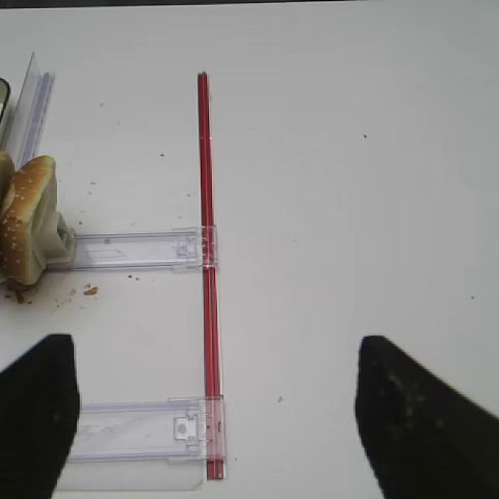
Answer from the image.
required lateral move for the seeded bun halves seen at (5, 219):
left
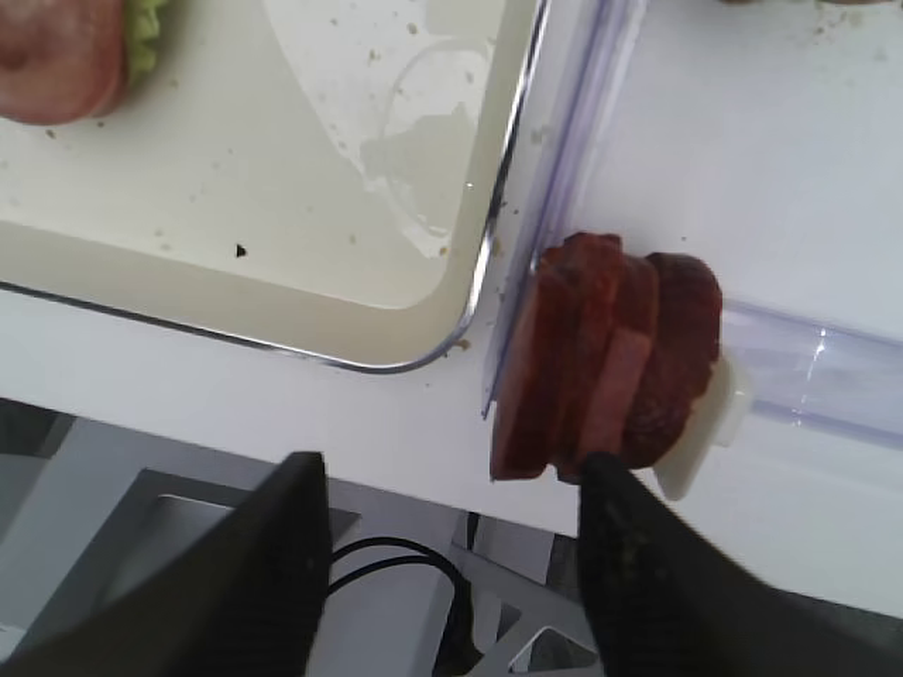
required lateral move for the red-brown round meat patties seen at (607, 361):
right
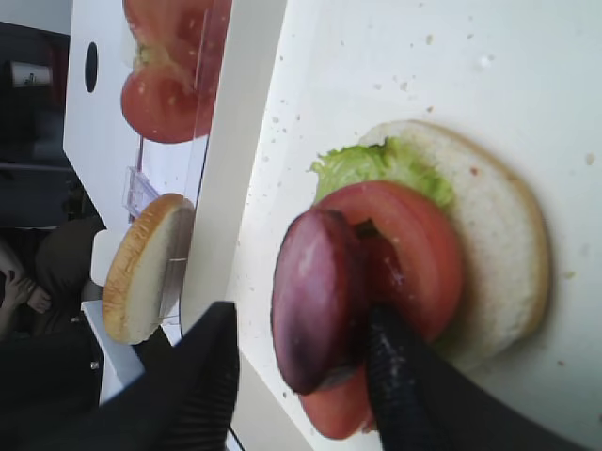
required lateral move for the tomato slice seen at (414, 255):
right
